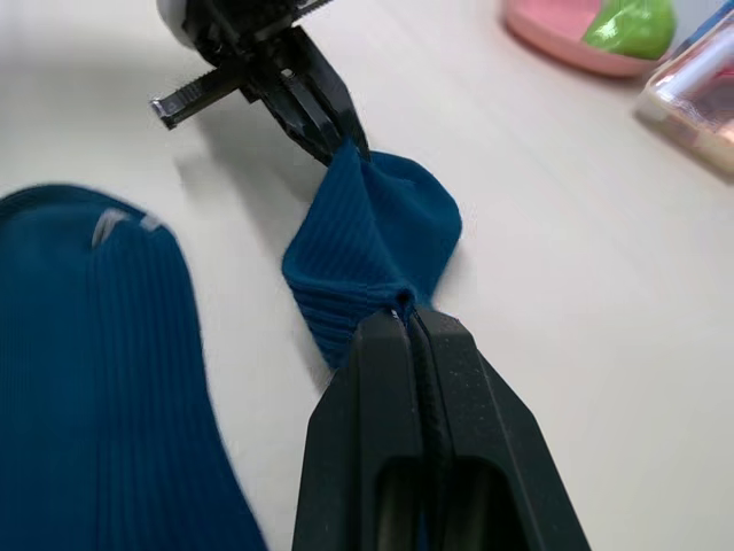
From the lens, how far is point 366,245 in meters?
0.16

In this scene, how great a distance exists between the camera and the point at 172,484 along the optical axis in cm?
13.5

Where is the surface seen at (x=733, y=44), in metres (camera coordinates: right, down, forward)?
(0.315, -0.198, 0.381)

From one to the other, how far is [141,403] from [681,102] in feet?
1.54

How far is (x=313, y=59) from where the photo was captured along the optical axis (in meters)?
0.19

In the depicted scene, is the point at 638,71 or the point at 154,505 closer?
the point at 154,505

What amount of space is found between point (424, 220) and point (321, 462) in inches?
6.19

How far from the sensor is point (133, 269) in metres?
0.18

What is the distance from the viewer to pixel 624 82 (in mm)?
455

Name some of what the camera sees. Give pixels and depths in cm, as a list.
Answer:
- fabric [367,247]: 16.2 cm

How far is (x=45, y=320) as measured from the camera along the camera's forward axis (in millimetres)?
158

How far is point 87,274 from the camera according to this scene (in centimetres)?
17.3

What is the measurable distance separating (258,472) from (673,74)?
46.8 centimetres

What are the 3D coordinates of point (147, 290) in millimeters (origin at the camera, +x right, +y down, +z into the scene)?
(-84, 6, 173)

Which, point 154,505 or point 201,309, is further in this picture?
point 201,309

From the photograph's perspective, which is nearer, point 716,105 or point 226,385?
point 226,385

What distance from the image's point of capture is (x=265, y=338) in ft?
0.57
